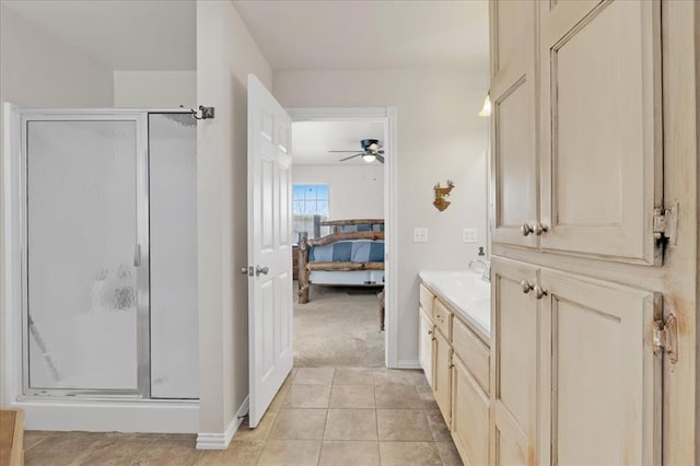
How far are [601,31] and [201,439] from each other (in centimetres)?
236

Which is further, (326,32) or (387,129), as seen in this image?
(387,129)

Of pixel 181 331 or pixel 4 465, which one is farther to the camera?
pixel 181 331

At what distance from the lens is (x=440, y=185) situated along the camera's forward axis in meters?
3.12

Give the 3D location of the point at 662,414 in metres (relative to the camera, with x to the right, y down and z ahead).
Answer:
(0.45, 0.26, 0.55)

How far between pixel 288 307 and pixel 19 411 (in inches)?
63.2

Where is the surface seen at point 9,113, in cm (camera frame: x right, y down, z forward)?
(-201, -71, 221)

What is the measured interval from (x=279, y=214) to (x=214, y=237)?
2.33 ft

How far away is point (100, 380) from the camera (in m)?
2.30

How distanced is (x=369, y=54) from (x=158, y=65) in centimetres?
173

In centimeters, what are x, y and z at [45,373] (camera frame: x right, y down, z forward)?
(-187, 86, 230)

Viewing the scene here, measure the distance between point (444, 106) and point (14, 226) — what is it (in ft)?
10.2

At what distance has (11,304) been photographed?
225 cm

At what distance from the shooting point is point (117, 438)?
7.07 ft

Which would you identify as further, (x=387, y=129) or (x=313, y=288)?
(x=313, y=288)

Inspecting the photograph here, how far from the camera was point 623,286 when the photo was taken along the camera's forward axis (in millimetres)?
605

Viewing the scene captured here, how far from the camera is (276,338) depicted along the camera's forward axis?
8.61 ft

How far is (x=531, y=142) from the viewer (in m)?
0.93

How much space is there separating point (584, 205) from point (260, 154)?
190 cm

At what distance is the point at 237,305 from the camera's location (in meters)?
2.29

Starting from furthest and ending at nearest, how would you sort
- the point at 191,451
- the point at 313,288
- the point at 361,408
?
the point at 313,288 → the point at 361,408 → the point at 191,451

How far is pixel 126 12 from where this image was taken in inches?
91.5

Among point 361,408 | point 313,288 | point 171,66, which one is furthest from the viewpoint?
point 313,288
